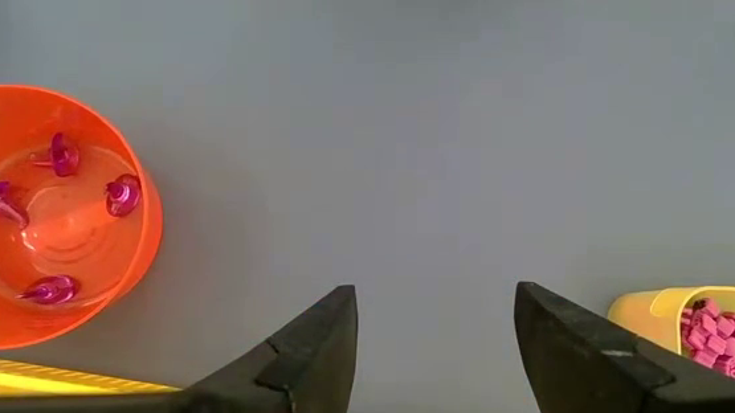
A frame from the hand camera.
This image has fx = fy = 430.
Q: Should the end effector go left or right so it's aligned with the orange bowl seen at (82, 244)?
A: left
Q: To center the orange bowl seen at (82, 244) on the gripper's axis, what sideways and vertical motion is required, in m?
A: 0.180 m to the left / 0.029 m down
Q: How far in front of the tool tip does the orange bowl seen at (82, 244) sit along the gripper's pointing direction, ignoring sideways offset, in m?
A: around 0.119 m
